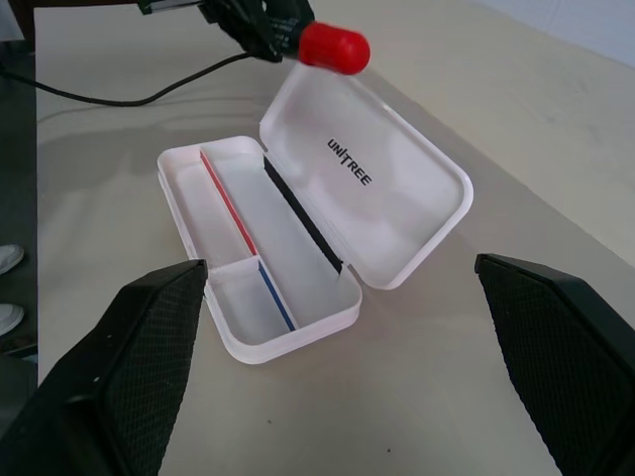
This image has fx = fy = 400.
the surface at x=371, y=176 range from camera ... 0.263 m
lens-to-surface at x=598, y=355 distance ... 0.062 m
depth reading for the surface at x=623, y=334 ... 0.063 m
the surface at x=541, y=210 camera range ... 0.343 m
